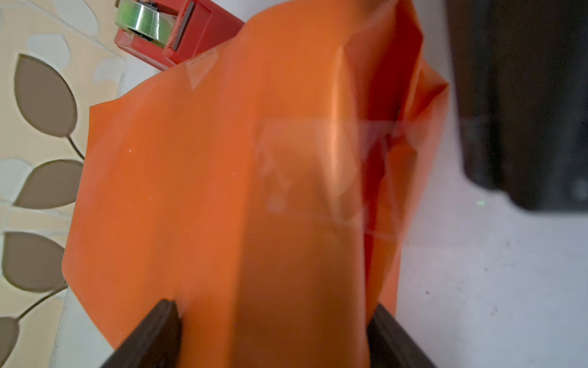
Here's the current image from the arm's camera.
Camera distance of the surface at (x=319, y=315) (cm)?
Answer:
~7.2 cm
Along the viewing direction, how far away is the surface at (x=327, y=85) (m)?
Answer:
~0.072 m
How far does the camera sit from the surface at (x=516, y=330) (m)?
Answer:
~0.108 m
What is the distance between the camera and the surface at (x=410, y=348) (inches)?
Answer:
~3.0 in
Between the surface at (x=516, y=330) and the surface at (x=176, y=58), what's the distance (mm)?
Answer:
~213 mm
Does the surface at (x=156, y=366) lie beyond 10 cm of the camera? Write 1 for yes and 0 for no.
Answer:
0
